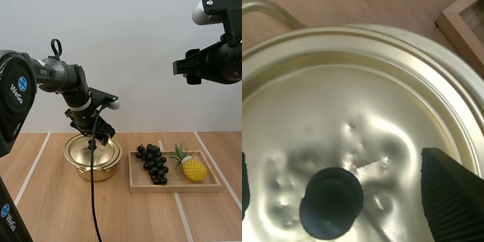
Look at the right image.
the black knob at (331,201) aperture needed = 1.0 in
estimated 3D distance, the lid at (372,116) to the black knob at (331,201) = 1.9 in
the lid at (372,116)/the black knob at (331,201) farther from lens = the lid
